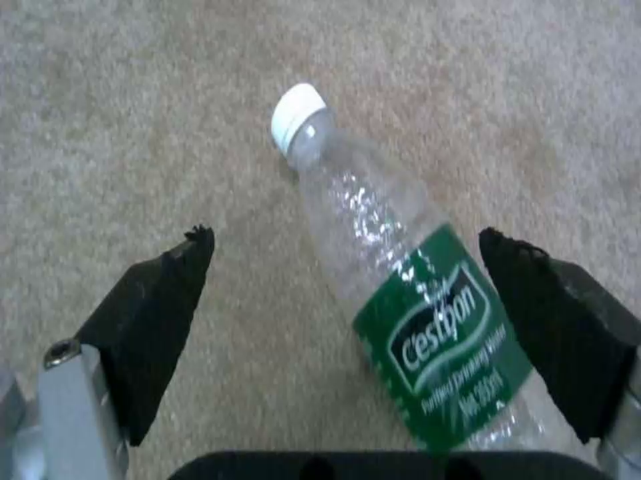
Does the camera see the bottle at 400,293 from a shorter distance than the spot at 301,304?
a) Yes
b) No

a)

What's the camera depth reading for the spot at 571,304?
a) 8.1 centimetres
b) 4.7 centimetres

a)

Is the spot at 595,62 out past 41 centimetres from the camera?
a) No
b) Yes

a)

